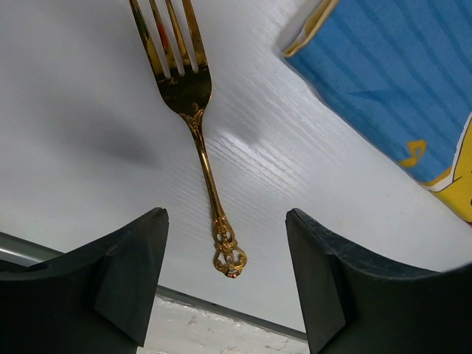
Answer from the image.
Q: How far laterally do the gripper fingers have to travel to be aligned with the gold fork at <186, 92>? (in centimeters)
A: Left 2.0 cm.
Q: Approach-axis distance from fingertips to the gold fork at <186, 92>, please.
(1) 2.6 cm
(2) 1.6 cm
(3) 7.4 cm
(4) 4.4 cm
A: (4)
